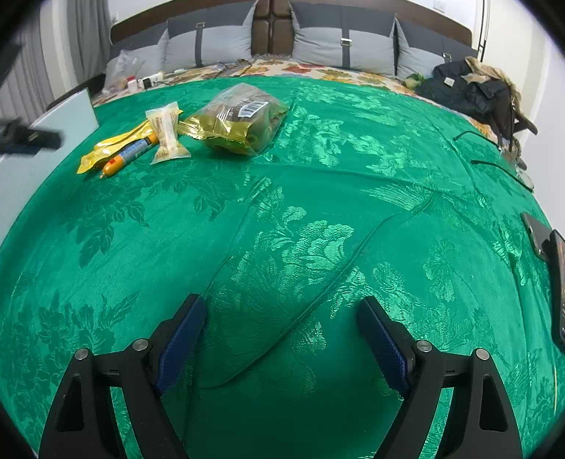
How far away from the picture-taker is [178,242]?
0.475 ft

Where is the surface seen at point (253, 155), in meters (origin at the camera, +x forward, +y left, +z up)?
(0.206, 0.027, 0.070)

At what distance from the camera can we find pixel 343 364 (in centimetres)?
9.7

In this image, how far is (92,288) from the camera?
0.117 meters

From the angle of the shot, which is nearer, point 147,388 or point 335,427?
point 147,388

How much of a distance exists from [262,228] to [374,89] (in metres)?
0.470

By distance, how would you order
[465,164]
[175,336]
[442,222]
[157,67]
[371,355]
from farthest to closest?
[157,67] → [465,164] → [442,222] → [371,355] → [175,336]

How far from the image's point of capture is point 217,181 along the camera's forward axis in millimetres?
185

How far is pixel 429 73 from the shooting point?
0.798 meters

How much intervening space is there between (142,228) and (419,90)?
1144 mm

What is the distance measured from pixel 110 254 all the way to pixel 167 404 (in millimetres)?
116

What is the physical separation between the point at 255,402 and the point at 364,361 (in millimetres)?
58

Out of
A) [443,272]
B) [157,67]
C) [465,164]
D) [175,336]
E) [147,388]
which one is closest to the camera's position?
[147,388]

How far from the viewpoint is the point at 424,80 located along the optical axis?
75.8cm

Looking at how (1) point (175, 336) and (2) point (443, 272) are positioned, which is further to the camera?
(2) point (443, 272)

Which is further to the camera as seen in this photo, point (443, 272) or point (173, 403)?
point (443, 272)

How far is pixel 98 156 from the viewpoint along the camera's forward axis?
20.1 cm

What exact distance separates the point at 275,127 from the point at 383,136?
0.445 ft

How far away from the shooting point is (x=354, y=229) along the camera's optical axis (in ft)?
0.499

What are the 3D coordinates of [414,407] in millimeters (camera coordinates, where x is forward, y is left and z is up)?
(40, -37, -49)

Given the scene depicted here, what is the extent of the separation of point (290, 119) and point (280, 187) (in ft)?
0.458

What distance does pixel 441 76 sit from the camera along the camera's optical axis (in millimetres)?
742

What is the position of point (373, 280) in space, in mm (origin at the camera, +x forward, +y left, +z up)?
(127, -55, -30)
